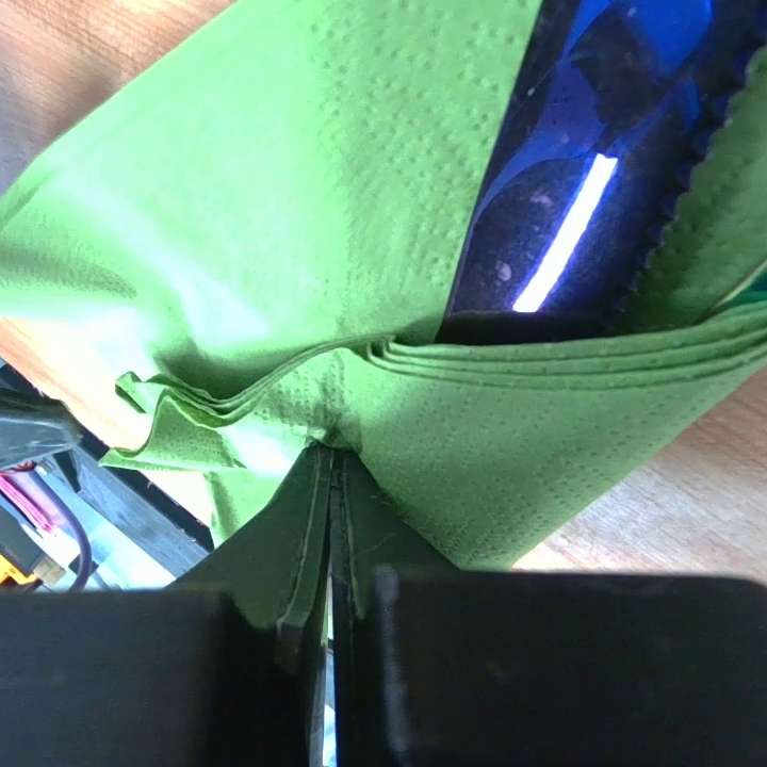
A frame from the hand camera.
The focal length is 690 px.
Which side of the glossy blue-purple serrated utensil at (597, 161) would you tap to send it away from the middle of the picture, left or right? left
If the wrist turned the camera away from the glossy blue-purple serrated utensil at (597, 161), would it be turning left or right? left
